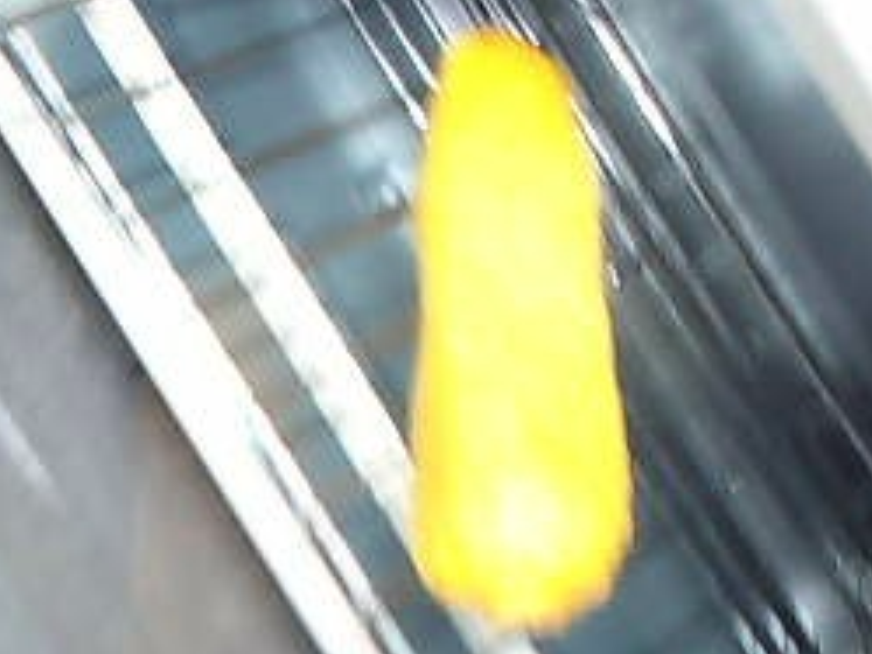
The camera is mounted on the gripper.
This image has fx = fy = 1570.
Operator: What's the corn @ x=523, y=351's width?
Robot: 1.5 inches
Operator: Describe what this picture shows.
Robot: A blurry, rounded, elongated yellow object that looks like corn is seen in front of a dark, shiny surface with pale diagonal bars.
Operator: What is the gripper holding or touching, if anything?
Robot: No gripper fingers can be seen, so it isn't clear that anything is being held or touched.
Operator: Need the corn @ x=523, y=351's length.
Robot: 5.0 inches
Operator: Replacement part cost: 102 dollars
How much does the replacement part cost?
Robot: The replacement part costs 102 dollars.
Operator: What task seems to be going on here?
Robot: Possibly picking up or placing an item
